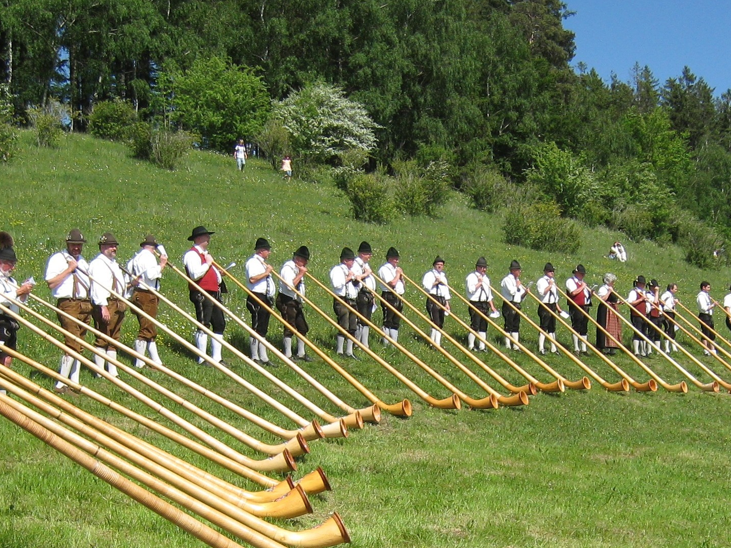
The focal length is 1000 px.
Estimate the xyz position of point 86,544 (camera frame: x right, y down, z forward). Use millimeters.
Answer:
(-1874, 1837, 7030)

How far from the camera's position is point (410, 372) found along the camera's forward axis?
58.1 ft

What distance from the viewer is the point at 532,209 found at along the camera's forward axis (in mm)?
40599

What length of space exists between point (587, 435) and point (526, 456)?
2.31 m

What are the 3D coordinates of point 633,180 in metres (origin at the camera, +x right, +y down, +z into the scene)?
(18.23, -6.37, 66.60)

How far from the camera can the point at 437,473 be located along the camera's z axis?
34.1ft

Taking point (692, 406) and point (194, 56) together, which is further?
point (194, 56)

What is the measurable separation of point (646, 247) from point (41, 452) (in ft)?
135

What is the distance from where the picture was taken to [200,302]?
17.1 meters

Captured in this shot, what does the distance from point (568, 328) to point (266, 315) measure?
760cm

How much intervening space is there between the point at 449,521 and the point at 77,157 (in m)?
32.3

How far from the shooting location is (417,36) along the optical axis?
60.6 meters

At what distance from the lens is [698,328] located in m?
26.3

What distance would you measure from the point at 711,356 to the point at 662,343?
1261 mm

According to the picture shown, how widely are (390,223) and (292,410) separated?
21965 millimetres

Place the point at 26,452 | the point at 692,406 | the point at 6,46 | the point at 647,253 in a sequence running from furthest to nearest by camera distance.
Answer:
the point at 6,46, the point at 647,253, the point at 692,406, the point at 26,452

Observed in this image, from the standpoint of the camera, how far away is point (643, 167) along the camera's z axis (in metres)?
70.6

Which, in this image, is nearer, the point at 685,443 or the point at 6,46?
the point at 685,443

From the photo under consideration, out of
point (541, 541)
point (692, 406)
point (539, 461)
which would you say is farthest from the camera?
point (692, 406)

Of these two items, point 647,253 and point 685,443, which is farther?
point 647,253

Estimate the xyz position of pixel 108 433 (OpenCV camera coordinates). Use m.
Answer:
(-1.75, 1.10, 7.14)

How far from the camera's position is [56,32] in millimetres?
57861

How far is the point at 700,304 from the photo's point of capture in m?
26.2
